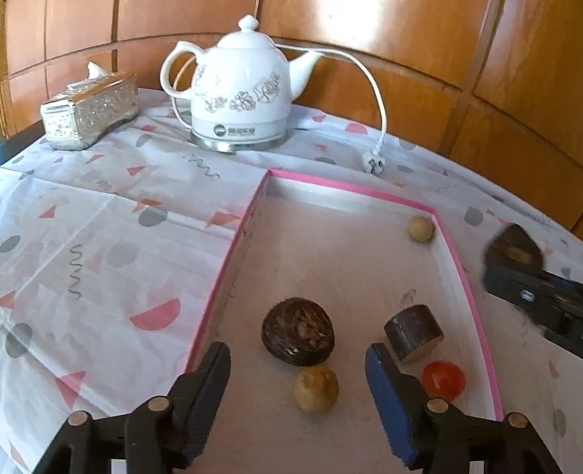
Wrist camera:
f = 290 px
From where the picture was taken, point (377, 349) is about 0.101 m away.
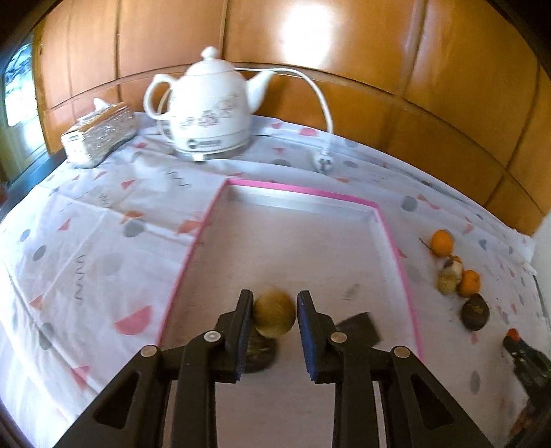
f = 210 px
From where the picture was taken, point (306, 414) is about 0.108 m away.
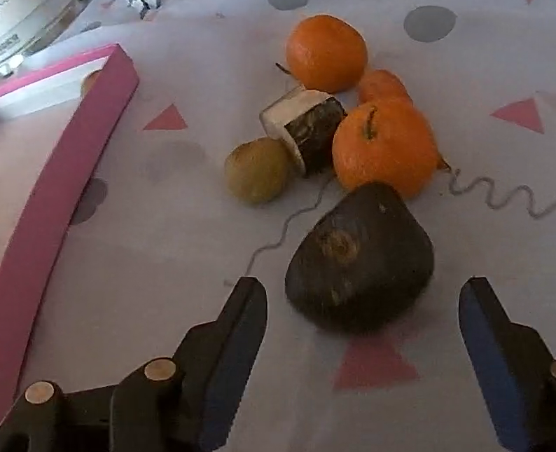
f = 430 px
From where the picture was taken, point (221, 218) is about 0.179 m away.
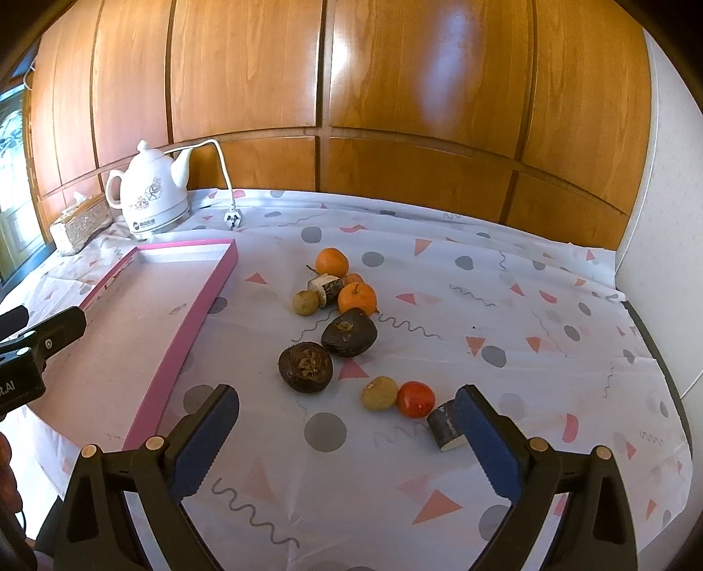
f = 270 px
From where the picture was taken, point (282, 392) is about 0.201 m away.
